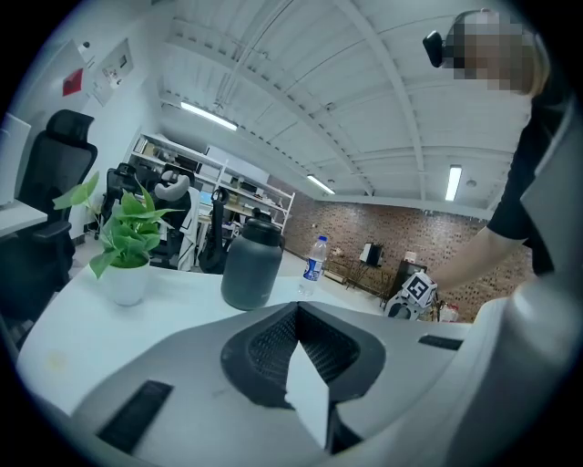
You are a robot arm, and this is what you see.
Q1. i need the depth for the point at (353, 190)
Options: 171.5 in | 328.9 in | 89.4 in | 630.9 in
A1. 171.5 in

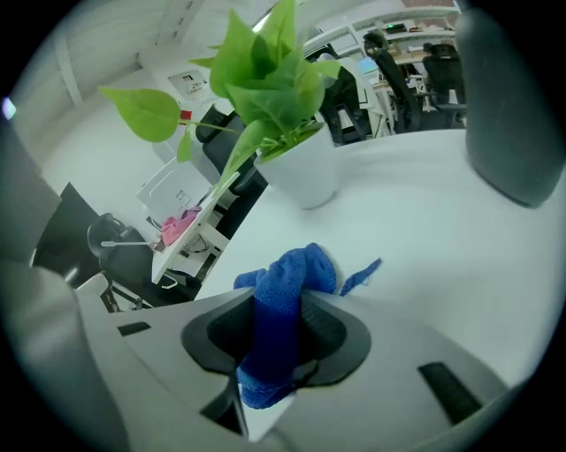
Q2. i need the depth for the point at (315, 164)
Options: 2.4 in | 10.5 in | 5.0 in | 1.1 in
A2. 5.0 in

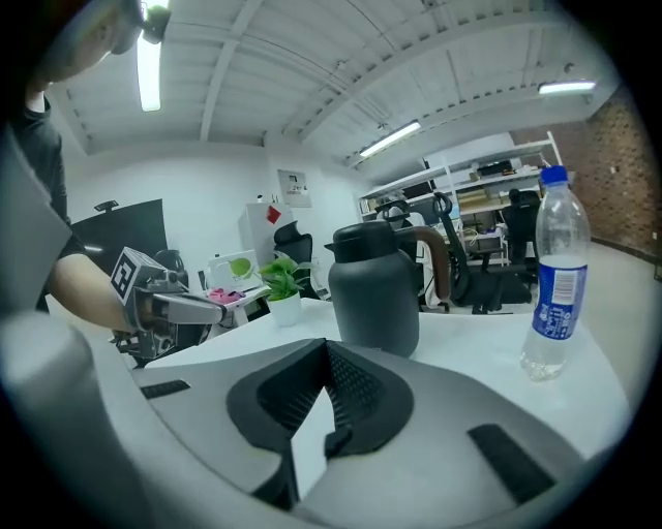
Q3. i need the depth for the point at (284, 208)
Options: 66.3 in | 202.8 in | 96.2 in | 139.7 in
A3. 66.3 in

